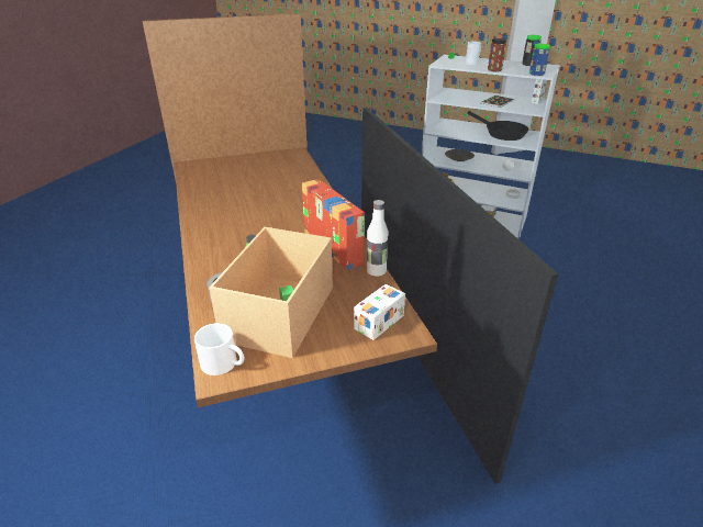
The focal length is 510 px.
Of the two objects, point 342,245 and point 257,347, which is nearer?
point 257,347

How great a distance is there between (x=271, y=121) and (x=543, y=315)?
4.901 ft

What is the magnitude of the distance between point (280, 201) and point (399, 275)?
0.69 m

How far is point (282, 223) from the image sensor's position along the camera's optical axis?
5.894ft

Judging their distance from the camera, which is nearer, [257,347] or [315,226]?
[257,347]

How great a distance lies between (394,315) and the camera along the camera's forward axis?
1.34 meters

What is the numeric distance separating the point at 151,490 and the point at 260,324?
0.95 m

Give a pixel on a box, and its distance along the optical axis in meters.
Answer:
(379, 311), 1.274 meters

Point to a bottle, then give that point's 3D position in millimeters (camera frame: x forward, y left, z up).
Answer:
(377, 242), at (1465, -74, 61)

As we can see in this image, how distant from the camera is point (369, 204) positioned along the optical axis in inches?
100.87

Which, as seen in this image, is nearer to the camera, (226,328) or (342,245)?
(226,328)

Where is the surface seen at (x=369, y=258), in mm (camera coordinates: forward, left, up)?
(1509, -54, 15)

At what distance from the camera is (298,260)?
1.46 metres

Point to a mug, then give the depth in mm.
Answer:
(220, 355), 1168 mm

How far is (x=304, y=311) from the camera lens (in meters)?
1.27

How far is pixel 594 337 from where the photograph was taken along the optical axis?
2386mm

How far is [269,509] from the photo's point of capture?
1686 mm

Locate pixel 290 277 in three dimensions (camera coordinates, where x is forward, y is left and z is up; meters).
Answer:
(1.500, 0.179, -0.040)

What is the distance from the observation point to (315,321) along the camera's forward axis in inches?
53.50

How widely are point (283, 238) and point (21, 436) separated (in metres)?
1.37
